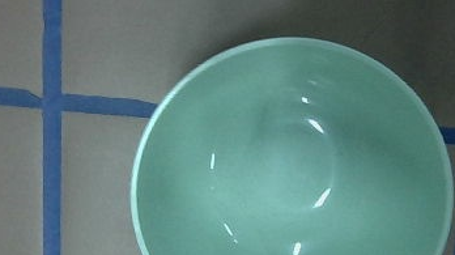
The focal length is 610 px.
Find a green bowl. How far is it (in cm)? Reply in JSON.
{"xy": [290, 192], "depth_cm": 34.8}
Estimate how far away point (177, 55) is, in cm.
33.0
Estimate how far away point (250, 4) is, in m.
0.328
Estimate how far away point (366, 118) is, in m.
0.316
